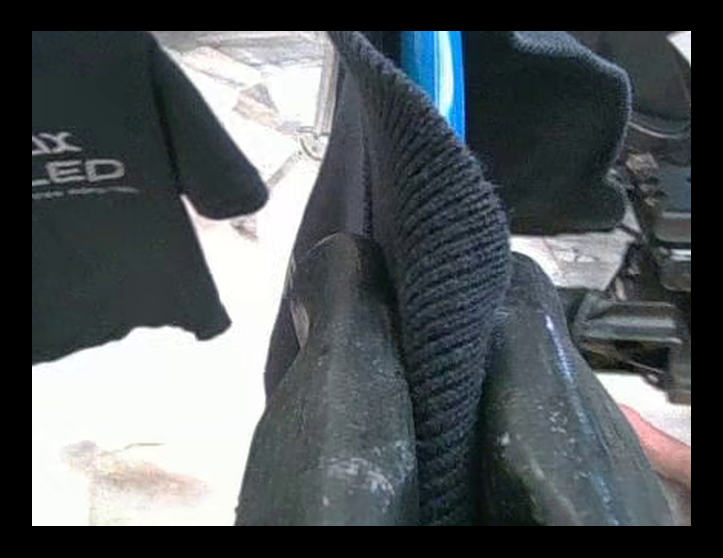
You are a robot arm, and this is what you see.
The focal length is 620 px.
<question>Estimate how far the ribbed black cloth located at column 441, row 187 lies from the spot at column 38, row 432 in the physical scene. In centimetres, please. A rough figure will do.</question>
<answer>Around 103 cm</answer>
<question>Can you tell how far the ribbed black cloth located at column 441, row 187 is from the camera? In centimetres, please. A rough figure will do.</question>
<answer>Around 6 cm</answer>
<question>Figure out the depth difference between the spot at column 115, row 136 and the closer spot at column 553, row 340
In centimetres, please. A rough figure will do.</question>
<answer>Around 45 cm</answer>
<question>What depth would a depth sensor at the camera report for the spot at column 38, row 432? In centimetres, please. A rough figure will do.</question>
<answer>Around 94 cm</answer>
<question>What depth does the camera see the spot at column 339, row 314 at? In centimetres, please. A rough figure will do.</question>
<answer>Around 7 cm</answer>
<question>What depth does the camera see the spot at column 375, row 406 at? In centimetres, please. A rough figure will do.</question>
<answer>Around 6 cm</answer>
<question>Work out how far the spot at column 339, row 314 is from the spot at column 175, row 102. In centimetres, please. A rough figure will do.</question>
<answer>Around 48 cm</answer>
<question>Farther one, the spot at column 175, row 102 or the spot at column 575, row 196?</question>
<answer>The spot at column 175, row 102</answer>
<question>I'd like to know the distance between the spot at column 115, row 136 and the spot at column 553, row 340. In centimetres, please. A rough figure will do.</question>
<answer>Around 52 cm</answer>
